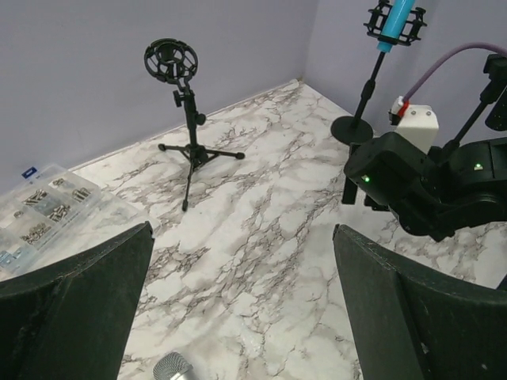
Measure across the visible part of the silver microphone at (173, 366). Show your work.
Real size ≈ 4.8 cm
Edge pixels: (154, 366), (192, 366)
Size in pixels = 192 - 154 = 38 px
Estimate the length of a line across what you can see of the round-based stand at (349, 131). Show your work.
Real size ≈ 11.0 cm
Edge pixels: (331, 131), (372, 131)
Size in pixels = 372 - 331 = 41 px
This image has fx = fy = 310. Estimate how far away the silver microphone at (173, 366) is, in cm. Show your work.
Distance from the camera = focal length × real size / size in pixels = 310 × 4.8 / 38 = 39.2 cm
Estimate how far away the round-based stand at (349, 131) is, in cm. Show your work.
Distance from the camera = focal length × real size / size in pixels = 310 × 11.0 / 41 = 83.2 cm
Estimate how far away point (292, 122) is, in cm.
82.6
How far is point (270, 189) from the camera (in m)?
0.67
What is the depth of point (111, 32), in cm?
55.1
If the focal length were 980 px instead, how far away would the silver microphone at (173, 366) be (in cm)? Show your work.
Distance from the camera = focal length × real size / size in pixels = 980 × 4.8 / 38 = 123.8 cm
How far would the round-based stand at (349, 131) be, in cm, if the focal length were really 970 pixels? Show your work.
Distance from the camera = focal length × real size / size in pixels = 970 × 11.0 / 41 = 260.2 cm
